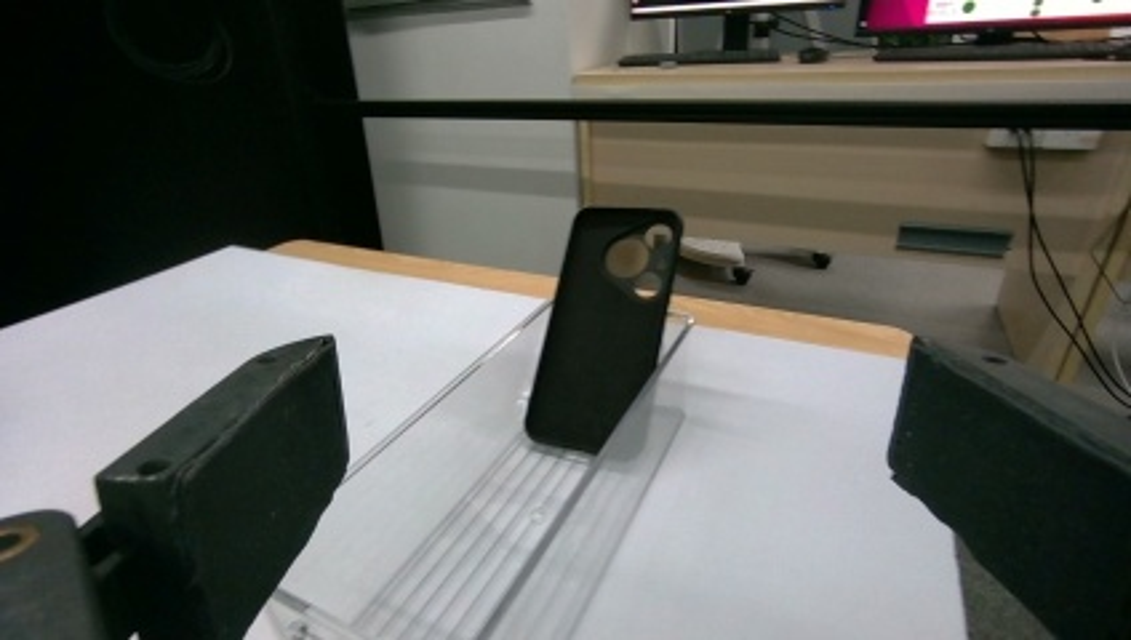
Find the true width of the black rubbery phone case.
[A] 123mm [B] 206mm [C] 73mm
C
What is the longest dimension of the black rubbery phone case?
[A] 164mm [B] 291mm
A
